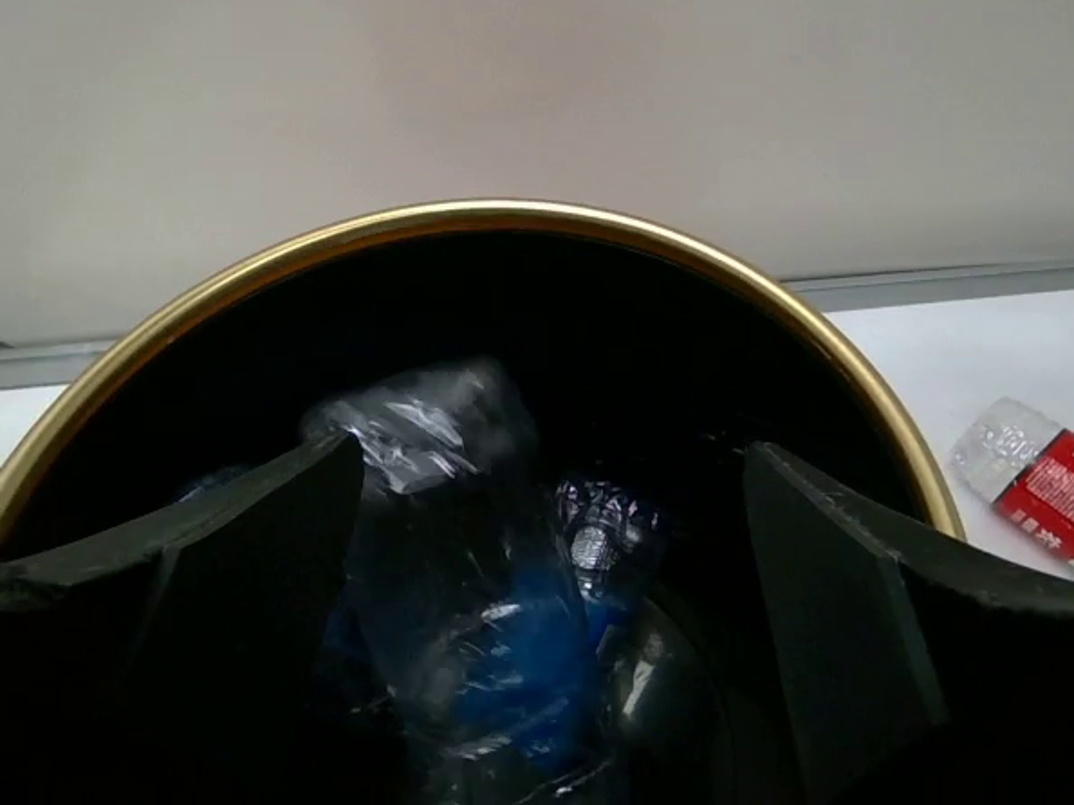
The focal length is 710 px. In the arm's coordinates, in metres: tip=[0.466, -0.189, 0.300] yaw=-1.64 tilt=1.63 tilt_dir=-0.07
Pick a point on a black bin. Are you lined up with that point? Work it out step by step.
Black bin: pixel (542, 219)
Going straight down, the gripper lands at: (550, 789)
Offset right in the image ≈ -0.006 m
Offset up in the image ≈ 0.095 m
Image right, in the arm's axes = (cos(yaw), sin(yaw)) = (cos(-1.64), sin(-1.64)) = (-0.069, -0.998)
Image up, in the arm's axes = (-sin(yaw), cos(yaw)) = (0.998, -0.069)
Move = offset right * image right + offset up * image up = -0.006 * (-0.069, -0.998) + 0.095 * (0.998, -0.069) = (0.095, -0.001) m
Target = tip + move = (0.466, -0.189) + (0.095, -0.001) = (0.561, -0.190) m
Length of the move = sqrt(0.095^2 + (-0.001)^2) = 0.095 m
Lined up (within 0.02 m)? 0.095 >= 0.02, so no
